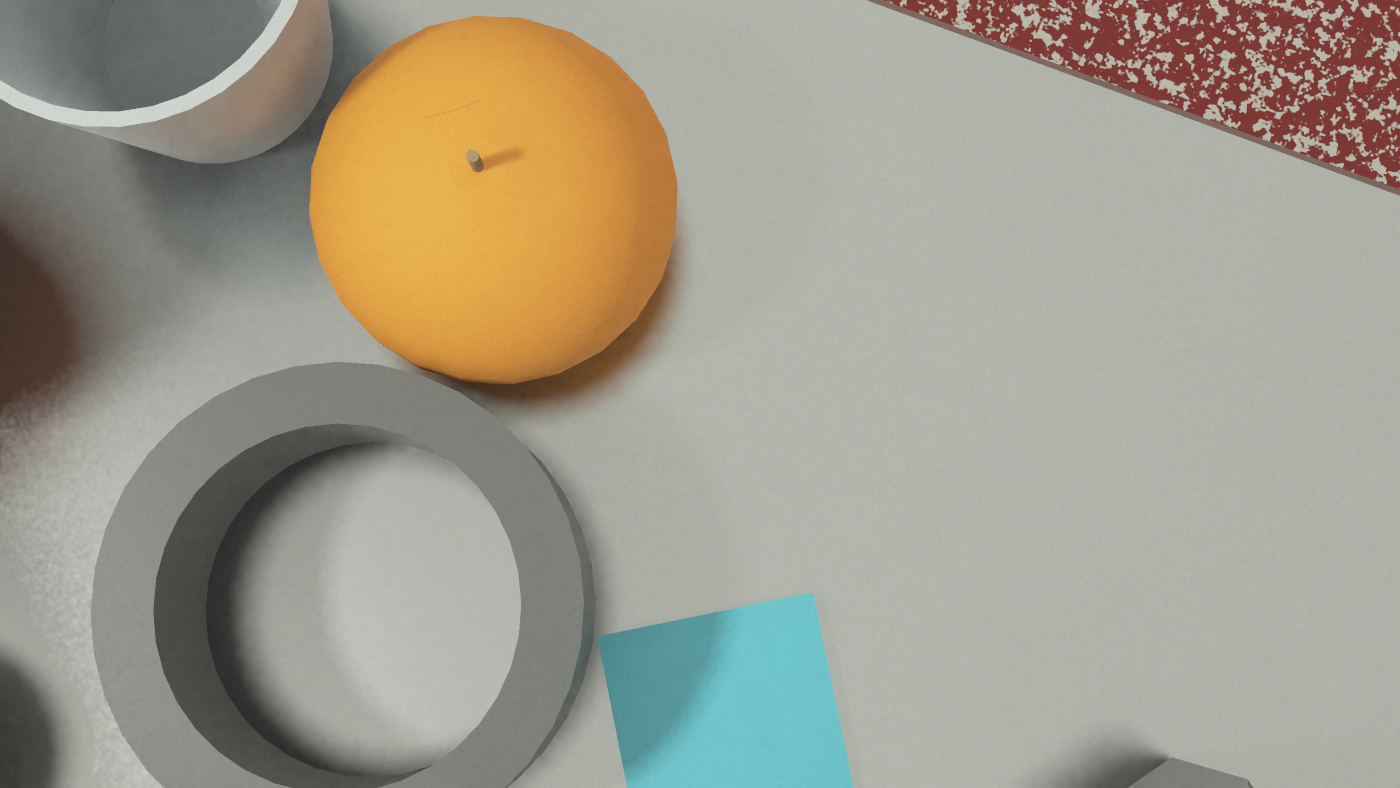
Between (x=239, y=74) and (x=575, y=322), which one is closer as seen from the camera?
(x=239, y=74)

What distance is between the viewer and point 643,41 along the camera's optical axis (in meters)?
0.519

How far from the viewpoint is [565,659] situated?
45.7 cm

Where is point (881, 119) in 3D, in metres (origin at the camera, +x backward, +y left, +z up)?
(-0.517, -0.042, 0.064)

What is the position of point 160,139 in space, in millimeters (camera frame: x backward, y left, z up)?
(-454, 110, 52)

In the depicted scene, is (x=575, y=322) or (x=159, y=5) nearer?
(x=575, y=322)

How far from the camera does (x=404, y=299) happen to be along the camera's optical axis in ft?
1.481

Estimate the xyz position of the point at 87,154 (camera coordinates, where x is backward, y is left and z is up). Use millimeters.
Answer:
(-517, 143, 56)

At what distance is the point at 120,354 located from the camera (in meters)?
0.512

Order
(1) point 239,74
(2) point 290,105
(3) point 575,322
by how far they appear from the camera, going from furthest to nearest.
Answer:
(2) point 290,105 > (3) point 575,322 > (1) point 239,74

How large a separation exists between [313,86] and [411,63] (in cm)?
5.3

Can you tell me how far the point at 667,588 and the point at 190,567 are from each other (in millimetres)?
106

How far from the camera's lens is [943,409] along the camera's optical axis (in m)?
0.510

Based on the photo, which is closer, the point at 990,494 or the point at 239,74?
the point at 239,74

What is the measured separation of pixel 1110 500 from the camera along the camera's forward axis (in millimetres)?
508

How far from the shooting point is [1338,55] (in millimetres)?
1311

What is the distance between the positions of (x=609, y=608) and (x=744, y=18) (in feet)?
0.462

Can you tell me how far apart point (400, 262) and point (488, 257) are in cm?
1.8

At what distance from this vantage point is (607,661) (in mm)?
501

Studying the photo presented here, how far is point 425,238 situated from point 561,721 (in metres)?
0.113

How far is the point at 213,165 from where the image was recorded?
0.517 meters

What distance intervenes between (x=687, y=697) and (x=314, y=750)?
0.085m

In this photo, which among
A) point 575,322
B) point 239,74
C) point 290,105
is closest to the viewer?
point 239,74
